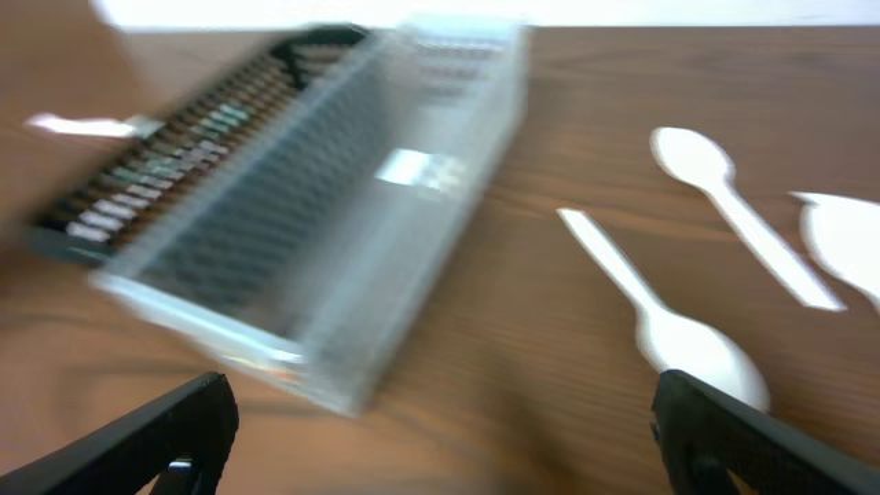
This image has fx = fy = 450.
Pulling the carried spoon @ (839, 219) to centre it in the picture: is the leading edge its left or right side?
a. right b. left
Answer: b. left
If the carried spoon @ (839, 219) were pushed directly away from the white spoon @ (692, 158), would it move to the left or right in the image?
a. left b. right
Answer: b. right
